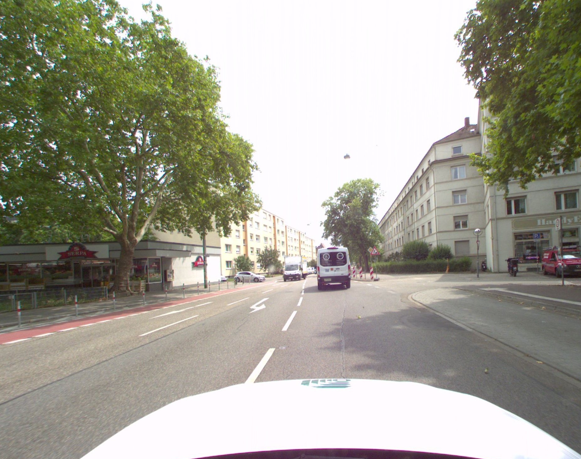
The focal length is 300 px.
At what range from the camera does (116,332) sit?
8.25 metres

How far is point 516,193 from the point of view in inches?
981

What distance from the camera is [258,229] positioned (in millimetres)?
66446

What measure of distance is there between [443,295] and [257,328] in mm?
8502

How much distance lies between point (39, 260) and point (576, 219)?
4217 cm

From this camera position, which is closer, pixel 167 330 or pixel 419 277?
pixel 167 330

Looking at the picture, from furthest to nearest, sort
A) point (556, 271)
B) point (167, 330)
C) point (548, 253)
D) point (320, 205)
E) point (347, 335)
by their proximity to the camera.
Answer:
point (320, 205) → point (548, 253) → point (556, 271) → point (167, 330) → point (347, 335)

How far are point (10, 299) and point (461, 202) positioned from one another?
135 ft

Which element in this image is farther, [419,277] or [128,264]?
[419,277]

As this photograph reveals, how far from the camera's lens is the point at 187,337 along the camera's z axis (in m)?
6.86

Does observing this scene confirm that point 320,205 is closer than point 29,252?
No

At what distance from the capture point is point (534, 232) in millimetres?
24006

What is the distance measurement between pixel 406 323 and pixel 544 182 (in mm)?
25646

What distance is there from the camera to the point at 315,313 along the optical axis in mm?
9357

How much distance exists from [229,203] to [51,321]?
1910cm

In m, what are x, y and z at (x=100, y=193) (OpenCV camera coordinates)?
(-9.50, -1.69, 16.91)

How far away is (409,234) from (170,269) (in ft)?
138

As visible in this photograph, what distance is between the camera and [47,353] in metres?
6.35

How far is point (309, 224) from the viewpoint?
5180cm

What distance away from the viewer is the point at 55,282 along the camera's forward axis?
83.4 feet

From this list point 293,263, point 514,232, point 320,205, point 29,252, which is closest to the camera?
point 514,232

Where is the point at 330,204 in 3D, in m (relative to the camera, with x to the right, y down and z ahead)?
(7.26, -4.16, 54.05)

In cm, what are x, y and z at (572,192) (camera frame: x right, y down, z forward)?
(2336, -305, 2336)
